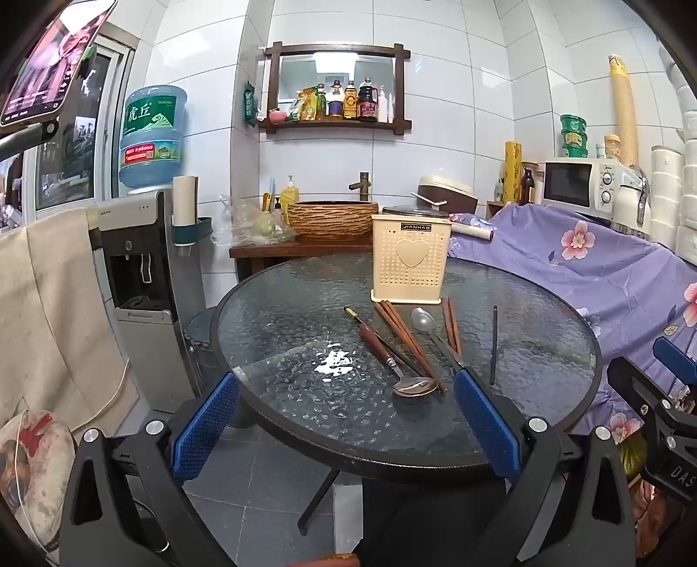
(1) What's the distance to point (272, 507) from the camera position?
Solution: 0.649 m.
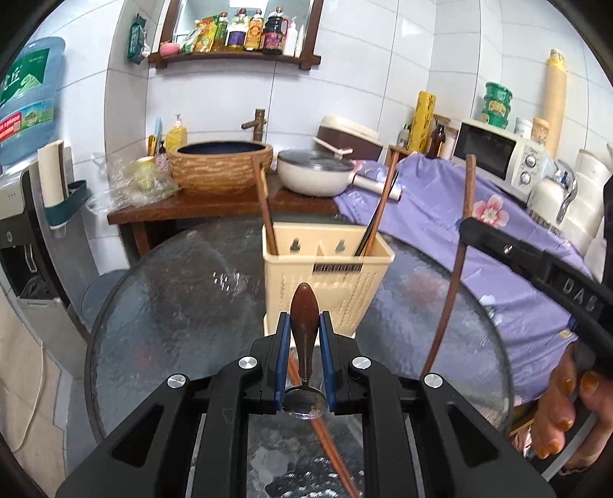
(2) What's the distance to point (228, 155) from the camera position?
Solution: 0.632 m.
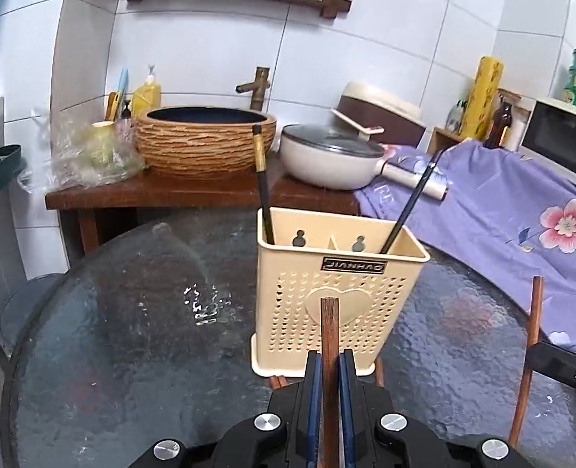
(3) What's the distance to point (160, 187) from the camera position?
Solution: 0.723 m.
